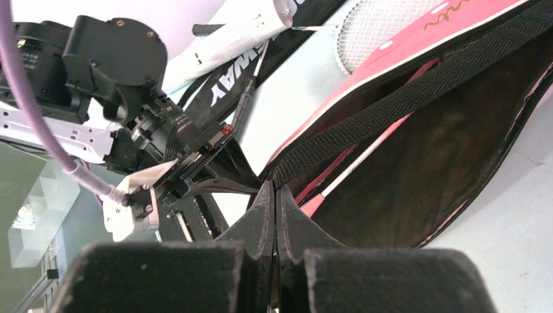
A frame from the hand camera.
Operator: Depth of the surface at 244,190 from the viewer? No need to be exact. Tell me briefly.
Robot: Its depth is about 34 cm.
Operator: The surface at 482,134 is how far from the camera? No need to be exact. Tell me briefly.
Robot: I'd say 34 cm.
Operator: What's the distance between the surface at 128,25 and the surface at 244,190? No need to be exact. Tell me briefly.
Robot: The distance is about 21 cm.
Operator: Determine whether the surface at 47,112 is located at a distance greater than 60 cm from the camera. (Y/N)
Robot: N.
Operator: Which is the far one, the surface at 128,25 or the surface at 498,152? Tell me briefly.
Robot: It's the surface at 498,152.
